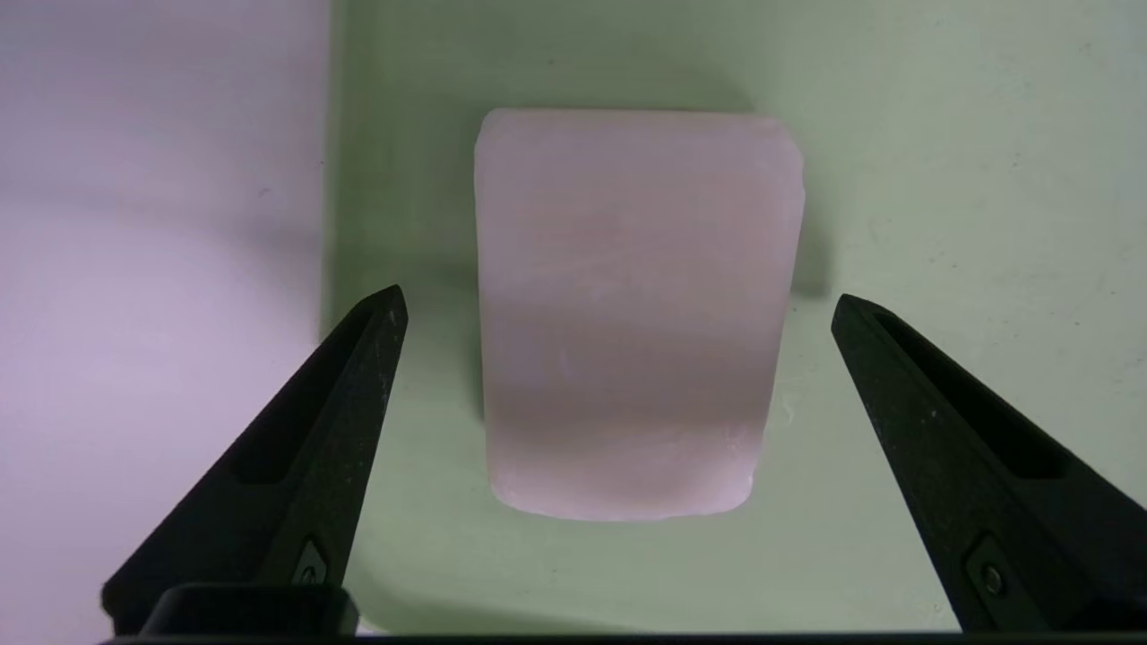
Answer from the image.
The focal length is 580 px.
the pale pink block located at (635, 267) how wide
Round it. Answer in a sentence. Width-wise, the pale pink block located at (635, 267) comes in at 6 cm.
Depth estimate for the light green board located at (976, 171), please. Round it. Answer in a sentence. Along the camera's viewing axis, the light green board located at (976, 171) is 13 cm out.
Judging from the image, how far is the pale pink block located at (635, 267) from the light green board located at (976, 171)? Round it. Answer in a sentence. Measured point to point, the pale pink block located at (635, 267) and the light green board located at (976, 171) are 8 cm apart.
